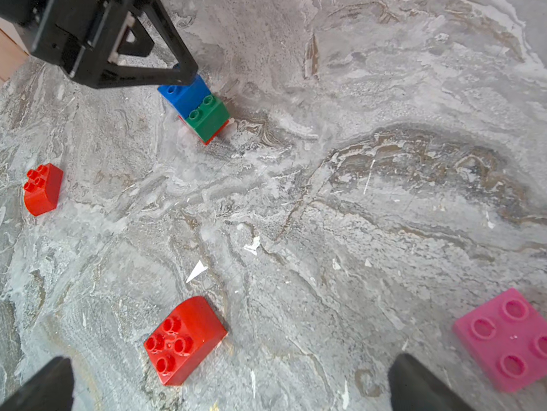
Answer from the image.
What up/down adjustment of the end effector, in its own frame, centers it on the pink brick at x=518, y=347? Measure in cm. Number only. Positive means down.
+4.1
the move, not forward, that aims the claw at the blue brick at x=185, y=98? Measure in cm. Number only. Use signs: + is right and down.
[-4.3, -2.6]
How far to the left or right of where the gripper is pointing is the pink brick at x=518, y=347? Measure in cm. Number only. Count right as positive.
+12.8
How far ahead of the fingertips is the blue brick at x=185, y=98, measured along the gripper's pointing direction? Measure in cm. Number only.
21.4
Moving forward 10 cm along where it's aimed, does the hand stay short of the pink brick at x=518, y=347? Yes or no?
no
